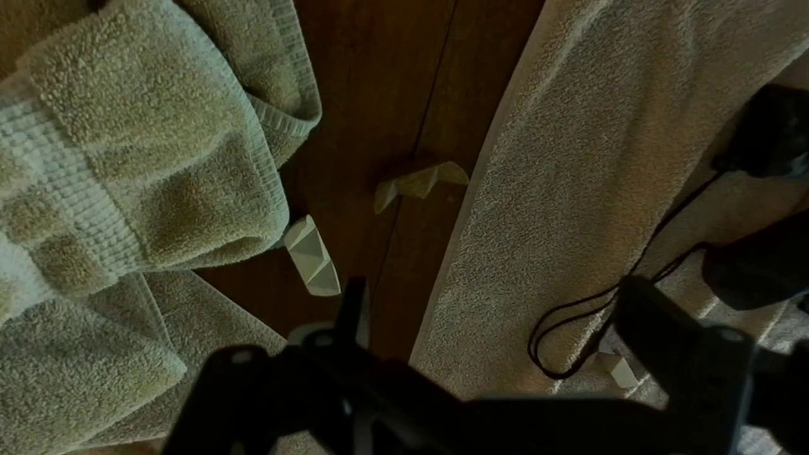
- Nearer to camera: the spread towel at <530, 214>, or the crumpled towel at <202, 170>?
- The crumpled towel
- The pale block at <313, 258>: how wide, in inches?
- 1.1 in
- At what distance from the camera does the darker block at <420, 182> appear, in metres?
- 0.347 m
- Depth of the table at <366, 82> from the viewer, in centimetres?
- 32.6 cm
